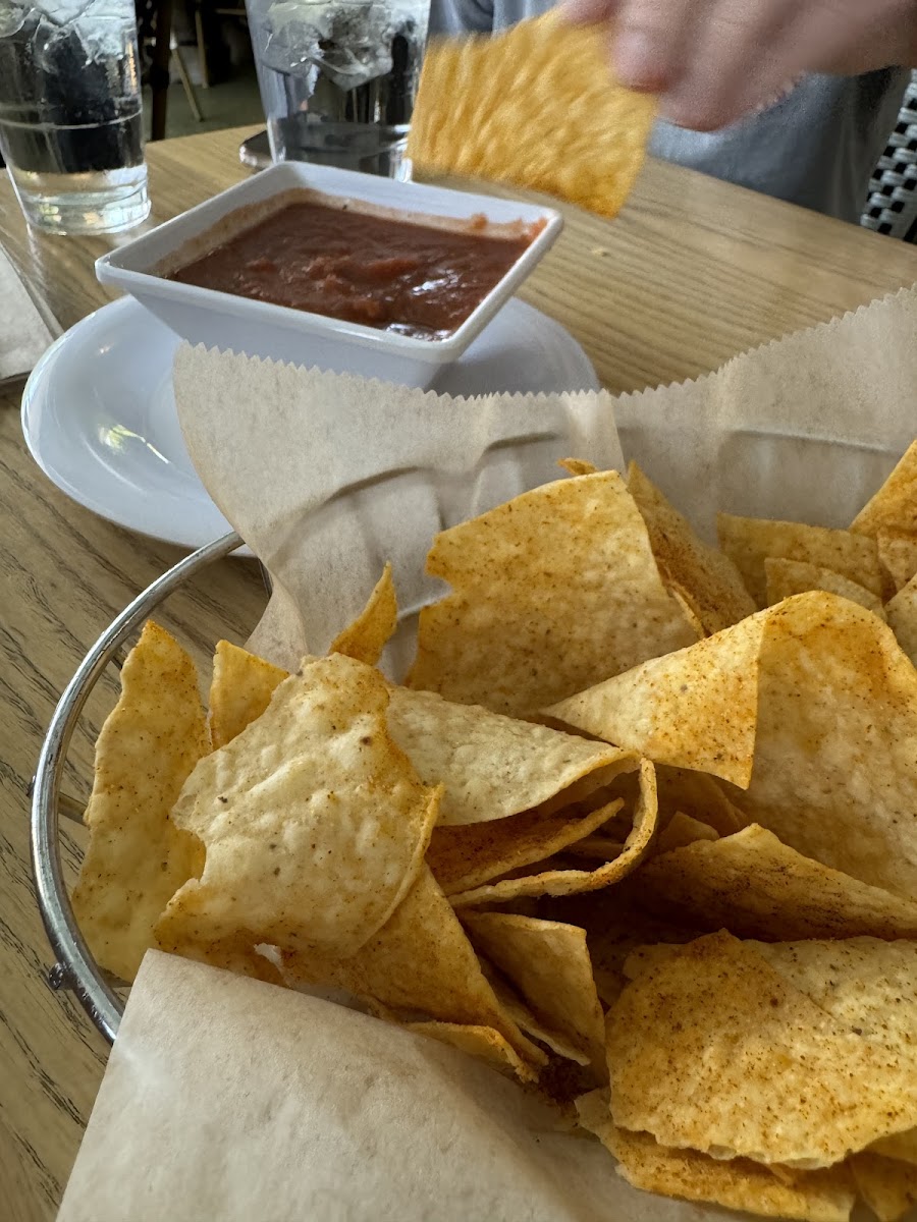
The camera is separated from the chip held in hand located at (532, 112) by 47.8 cm.
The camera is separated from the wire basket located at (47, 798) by 32.6 cm.
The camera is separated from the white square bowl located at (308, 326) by 47.3 cm.
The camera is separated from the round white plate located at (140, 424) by 46.8 cm.
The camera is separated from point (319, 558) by 37.4 cm.
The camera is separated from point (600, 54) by 48.8 cm.
